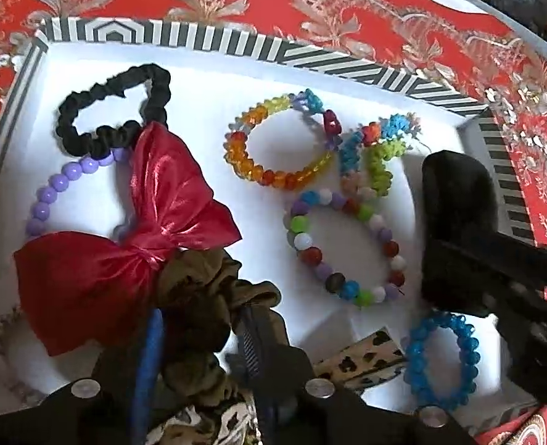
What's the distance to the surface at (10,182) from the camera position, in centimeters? Roughly 15.2 cm.
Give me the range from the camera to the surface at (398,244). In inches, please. Roughly 8.8 in.
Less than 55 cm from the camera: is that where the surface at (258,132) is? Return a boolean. True
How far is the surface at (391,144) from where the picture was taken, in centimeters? Roughly 24.9 cm.
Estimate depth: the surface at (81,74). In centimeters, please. Roughly 19.7 cm.
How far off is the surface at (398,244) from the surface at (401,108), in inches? Roughly 4.3 in.
